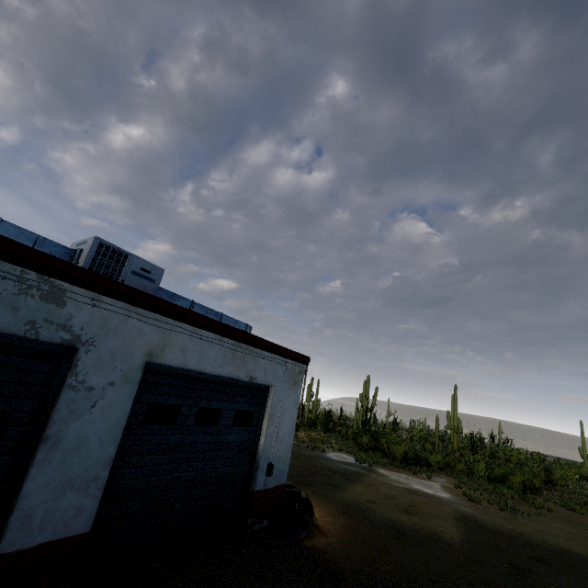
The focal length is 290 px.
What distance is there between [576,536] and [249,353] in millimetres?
17303

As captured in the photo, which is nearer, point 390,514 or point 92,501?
point 92,501

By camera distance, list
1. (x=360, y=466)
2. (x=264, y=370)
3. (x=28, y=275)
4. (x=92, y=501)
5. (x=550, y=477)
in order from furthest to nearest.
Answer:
(x=550, y=477)
(x=360, y=466)
(x=264, y=370)
(x=92, y=501)
(x=28, y=275)

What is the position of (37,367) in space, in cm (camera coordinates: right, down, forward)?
(-335, 95, 384)

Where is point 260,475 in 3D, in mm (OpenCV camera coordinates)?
(-810, 4385, 7105)

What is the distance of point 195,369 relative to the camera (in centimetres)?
566

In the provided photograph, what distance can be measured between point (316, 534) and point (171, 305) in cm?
694

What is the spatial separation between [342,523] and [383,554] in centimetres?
172

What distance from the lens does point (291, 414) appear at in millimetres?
8266

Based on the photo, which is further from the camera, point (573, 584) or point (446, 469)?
point (446, 469)

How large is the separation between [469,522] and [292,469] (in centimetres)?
749

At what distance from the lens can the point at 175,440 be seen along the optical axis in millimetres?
5457

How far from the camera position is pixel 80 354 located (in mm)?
4098

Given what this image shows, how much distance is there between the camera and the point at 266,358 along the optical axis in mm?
7414

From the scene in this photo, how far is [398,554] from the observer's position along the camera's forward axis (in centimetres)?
745

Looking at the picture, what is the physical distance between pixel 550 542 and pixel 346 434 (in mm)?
23559

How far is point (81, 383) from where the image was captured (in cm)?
410

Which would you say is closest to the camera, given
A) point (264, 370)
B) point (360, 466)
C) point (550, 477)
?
point (264, 370)

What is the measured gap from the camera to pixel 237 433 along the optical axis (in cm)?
675

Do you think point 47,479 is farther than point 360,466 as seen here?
No

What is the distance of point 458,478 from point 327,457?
384 inches

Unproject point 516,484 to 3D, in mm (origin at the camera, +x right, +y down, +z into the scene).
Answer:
(15180, 12989, 20031)

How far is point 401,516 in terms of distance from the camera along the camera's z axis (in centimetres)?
1062
